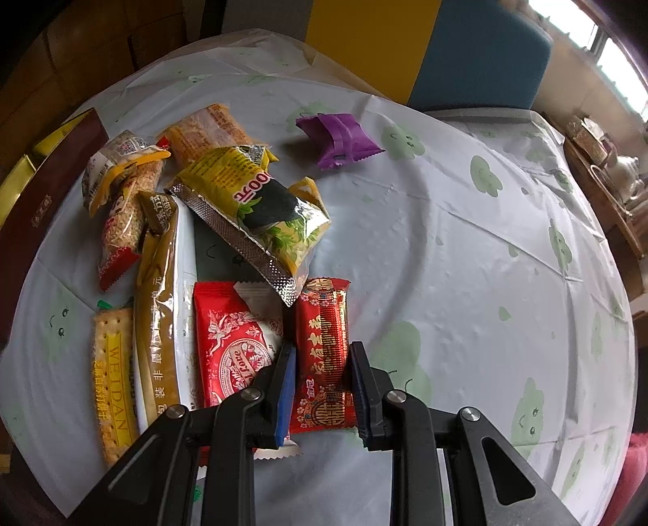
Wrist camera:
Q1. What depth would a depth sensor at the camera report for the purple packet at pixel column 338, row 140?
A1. 15.9 centimeters

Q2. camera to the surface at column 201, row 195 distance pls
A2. 12.7 centimeters

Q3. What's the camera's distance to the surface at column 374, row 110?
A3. 22.3 centimeters

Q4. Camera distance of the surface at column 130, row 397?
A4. 8.1 centimeters

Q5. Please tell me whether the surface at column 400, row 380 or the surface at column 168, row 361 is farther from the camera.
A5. the surface at column 400, row 380

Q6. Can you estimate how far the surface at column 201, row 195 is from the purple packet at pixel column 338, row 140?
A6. 10.2 centimeters

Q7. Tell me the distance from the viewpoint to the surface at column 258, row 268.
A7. 11.6 centimeters

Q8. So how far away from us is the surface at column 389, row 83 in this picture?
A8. 55.2 centimeters

